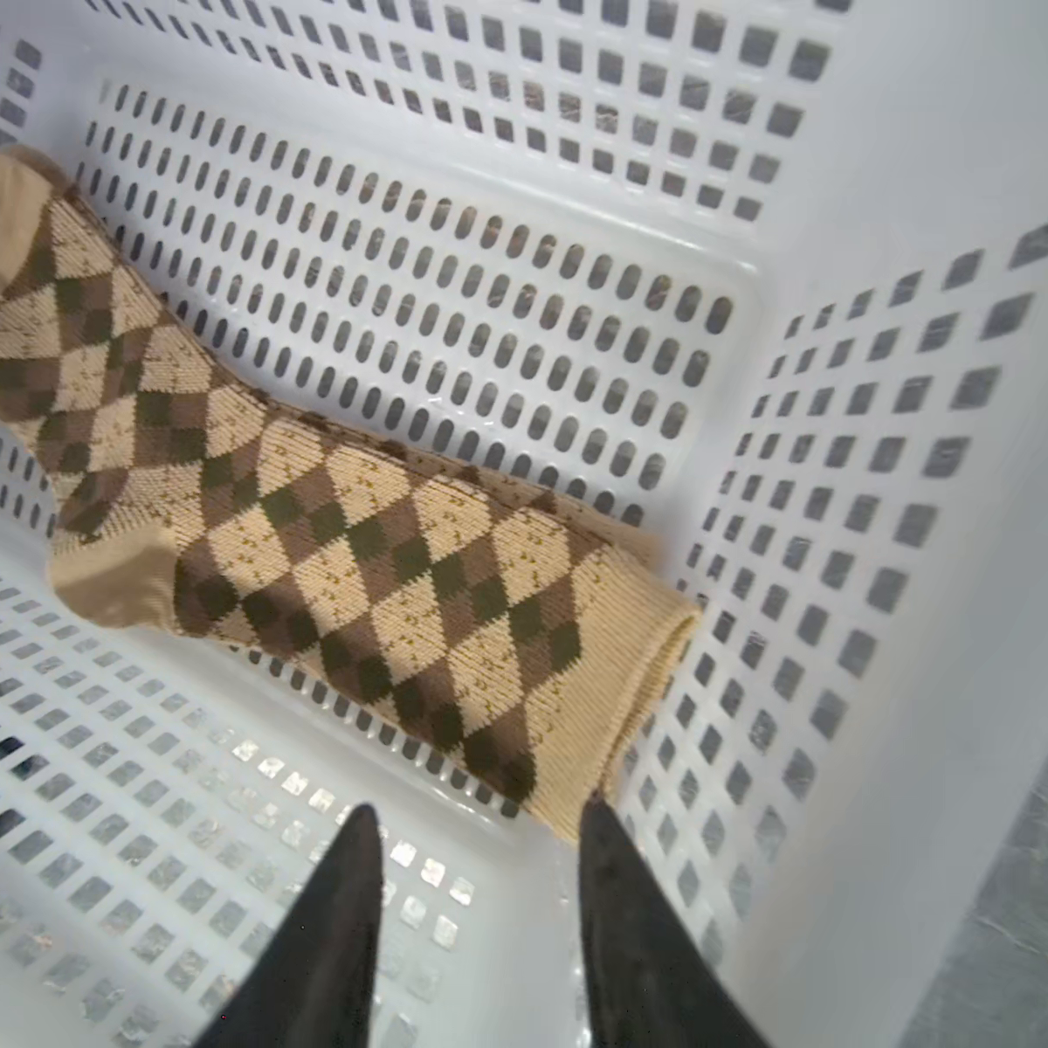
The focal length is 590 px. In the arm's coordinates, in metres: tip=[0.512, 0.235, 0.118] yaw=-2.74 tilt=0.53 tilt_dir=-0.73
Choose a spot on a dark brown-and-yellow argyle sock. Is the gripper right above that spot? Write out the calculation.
Dark brown-and-yellow argyle sock: at (450, 591)
Going straight down, the gripper lands at: (541, 703)
Offset right in the picture ≈ -0.028 m
Offset up in the picture ≈ 0.028 m
Picture right, in the arm's axes = (cos(yaw), sin(yaw)) = (cos(-2.74), sin(-2.74)) = (-0.920, -0.391)
Picture up, in the arm's axes = (-sin(yaw), cos(yaw)) = (0.391, -0.920)
Move = offset right × picture right + offset up × picture up = -0.028 × (-0.920, -0.391) + 0.028 × (0.391, -0.920) = (0.037, -0.015) m
New position = tip + move = (0.512, 0.235) + (0.037, -0.015) = (0.549, 0.220) m
Distance to move = √(0.037² + (-0.015)²) = 0.040 m
Lined up (within 0.02 m)? 0.040 ≥ 0.02, so no
